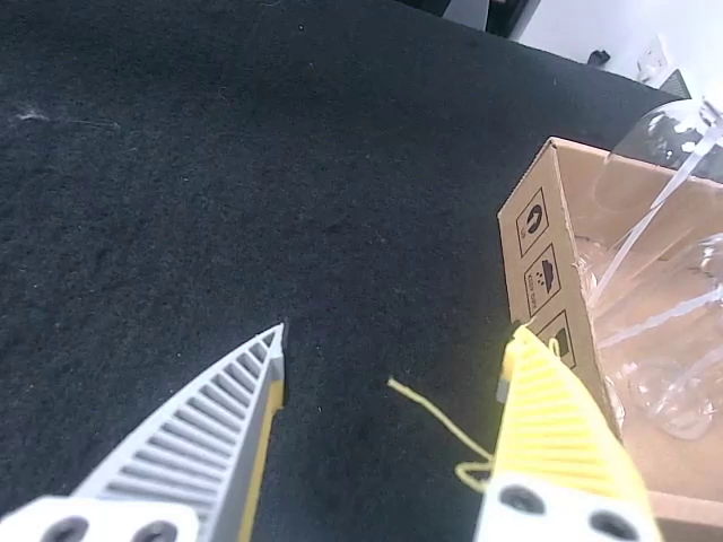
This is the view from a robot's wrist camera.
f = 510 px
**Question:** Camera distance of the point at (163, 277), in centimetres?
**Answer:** ~20.6 centimetres.

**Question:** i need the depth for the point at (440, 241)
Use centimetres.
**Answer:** ~25.1 centimetres.

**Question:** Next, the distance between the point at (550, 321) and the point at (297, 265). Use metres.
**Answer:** ~0.105 metres.

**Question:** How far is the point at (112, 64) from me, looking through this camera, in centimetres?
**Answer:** ~27.8 centimetres.

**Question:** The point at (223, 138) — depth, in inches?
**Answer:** ~10.3 inches.

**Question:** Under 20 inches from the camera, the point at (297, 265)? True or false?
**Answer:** True.

